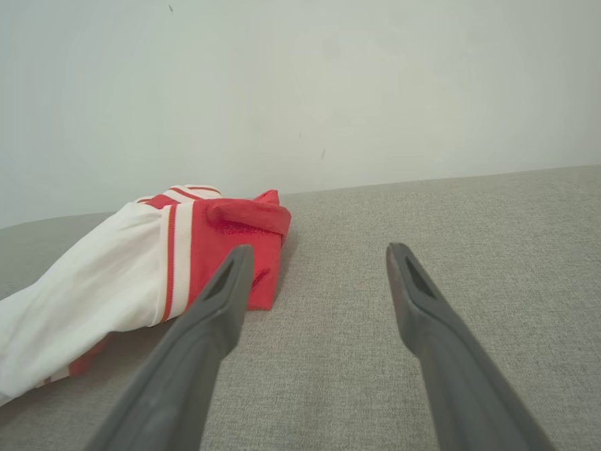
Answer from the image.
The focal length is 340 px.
Between the point at (x=310, y=202) and the point at (x=249, y=13), the object deeper in the scene is the point at (x=249, y=13).
From the camera's viewpoint, the farther of the point at (x=354, y=69) and the point at (x=95, y=204) is the point at (x=95, y=204).
The camera sees the point at (x=473, y=26) at a depth of 0.45 metres.
As the crow flies, the point at (x=354, y=69) to the point at (x=249, y=13) is 0.17 metres.
Along the camera's viewing axis, the point at (x=447, y=80) is 0.49 metres out.
